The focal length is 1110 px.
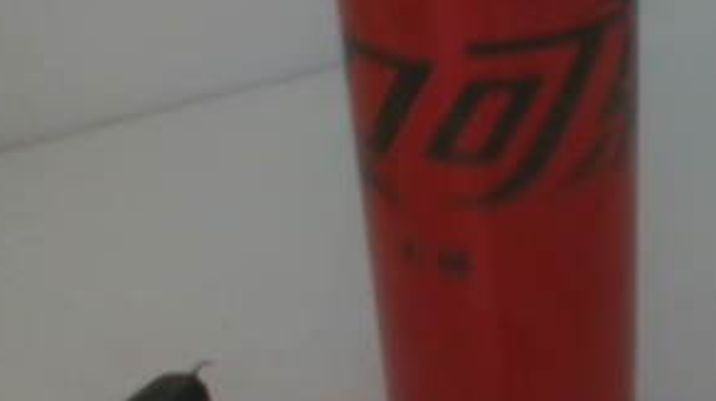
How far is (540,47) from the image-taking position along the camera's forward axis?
0.574 ft

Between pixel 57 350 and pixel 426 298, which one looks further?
pixel 57 350

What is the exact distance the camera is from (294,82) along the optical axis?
18.44 inches

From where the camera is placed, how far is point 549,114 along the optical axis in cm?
18.2

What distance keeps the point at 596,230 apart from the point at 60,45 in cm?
28.7

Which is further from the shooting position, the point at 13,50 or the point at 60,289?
the point at 13,50

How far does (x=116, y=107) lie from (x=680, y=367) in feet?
0.849

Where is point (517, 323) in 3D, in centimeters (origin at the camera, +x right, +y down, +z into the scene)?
(3.0, 2.3, 20.8)

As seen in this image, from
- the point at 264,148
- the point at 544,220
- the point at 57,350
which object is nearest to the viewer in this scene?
the point at 544,220

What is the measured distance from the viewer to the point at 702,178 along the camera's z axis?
1.225 ft

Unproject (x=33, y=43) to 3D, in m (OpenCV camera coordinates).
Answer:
(-0.118, -0.058, 0.434)

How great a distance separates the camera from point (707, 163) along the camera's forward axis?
38.1 cm

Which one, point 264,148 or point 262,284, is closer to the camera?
point 262,284

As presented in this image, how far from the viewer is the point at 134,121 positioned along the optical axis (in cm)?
45.0

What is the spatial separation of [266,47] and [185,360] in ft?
0.603

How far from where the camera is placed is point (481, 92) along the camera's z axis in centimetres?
17.8

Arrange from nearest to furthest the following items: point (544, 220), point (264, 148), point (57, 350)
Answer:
point (544, 220) < point (57, 350) < point (264, 148)

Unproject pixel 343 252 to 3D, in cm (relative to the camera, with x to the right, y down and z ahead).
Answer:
(-0.5, 1.6, 35.9)

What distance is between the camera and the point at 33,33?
0.432 metres

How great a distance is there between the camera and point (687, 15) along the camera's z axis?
49.3cm

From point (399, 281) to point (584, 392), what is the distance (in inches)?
1.82

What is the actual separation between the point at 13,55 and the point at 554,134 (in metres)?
0.298

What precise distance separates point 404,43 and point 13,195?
26.4 centimetres
